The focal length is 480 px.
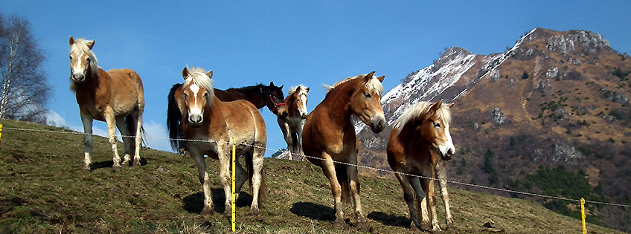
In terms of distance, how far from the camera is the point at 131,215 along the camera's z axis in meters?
7.12

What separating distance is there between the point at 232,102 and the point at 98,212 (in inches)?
129

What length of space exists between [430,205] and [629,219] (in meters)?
54.6

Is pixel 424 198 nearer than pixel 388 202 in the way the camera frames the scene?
Yes

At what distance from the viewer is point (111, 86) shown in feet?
34.0

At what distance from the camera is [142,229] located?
218 inches

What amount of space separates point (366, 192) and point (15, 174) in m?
9.18

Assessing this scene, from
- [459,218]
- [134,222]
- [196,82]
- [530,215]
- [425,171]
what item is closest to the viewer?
[134,222]

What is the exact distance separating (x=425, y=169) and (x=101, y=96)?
6.75 metres

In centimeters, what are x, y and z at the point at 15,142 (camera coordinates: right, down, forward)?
(-806, 68, 1298)

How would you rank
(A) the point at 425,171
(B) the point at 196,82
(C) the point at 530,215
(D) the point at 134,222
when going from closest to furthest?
(D) the point at 134,222, (B) the point at 196,82, (A) the point at 425,171, (C) the point at 530,215

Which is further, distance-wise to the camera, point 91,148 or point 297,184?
point 297,184

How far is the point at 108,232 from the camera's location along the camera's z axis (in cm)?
531

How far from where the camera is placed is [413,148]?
9.50m

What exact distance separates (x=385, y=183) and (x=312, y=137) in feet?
28.1

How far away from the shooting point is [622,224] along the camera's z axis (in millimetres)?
53988

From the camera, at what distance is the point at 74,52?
960cm

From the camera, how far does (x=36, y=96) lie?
2885cm

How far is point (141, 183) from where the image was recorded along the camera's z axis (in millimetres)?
9289

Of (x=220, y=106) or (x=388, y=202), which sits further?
(x=388, y=202)

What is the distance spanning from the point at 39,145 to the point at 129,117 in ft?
12.0

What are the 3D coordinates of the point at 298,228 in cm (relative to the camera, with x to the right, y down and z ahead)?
(-24, 161, 689)

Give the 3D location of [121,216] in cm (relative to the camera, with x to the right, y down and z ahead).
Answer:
(-276, 142, 684)
